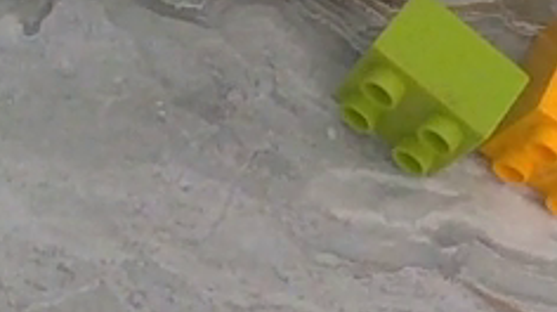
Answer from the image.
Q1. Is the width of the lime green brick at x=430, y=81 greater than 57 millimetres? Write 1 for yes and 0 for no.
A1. 0

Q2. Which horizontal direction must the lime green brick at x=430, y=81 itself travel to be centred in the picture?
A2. left

